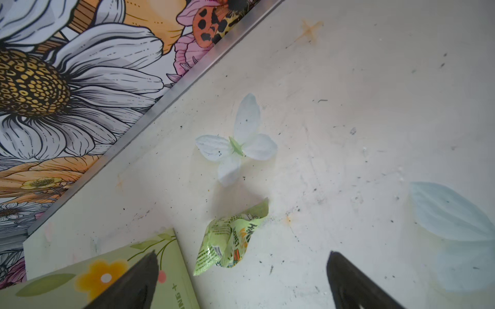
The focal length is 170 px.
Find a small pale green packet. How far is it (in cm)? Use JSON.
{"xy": [229, 232], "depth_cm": 16.0}
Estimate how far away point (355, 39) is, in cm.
17.2
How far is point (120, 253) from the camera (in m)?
0.19
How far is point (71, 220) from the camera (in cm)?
40.7
